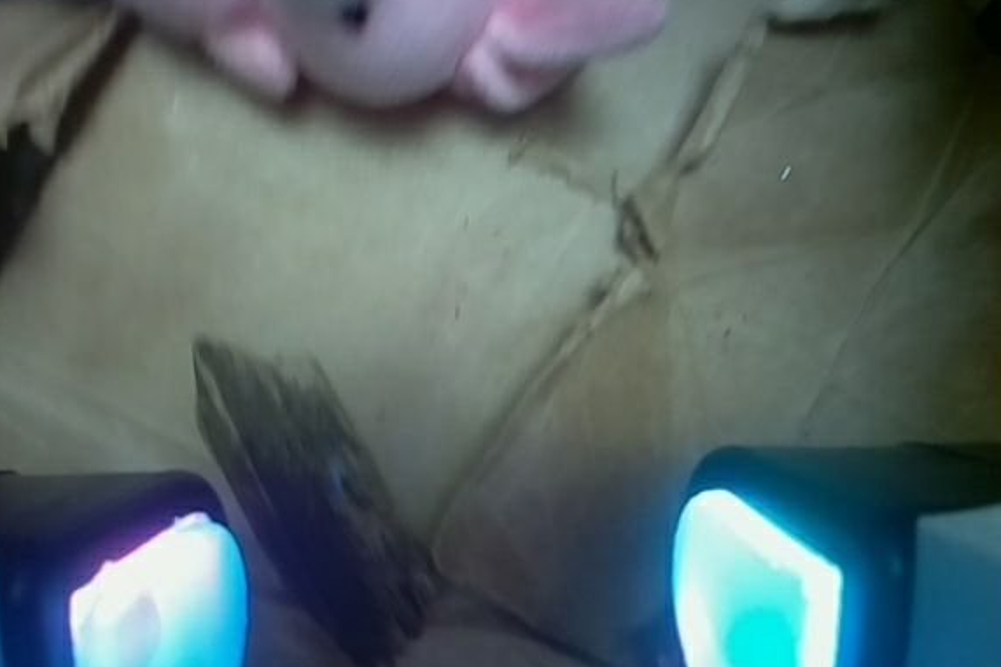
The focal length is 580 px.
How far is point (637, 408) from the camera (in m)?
0.112
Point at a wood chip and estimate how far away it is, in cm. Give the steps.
Position in the image: (312, 510)
Edges: (227, 345), (403, 650)
Apparent size = √((403 - 227)² + (650 - 345)²) = 352 px
Real size ≈ 7.2 cm
Distance = focal length × real size / apparent size = 580 × 7.2 / 352 = 11.9 cm
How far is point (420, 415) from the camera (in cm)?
11.6
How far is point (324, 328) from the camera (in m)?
0.114
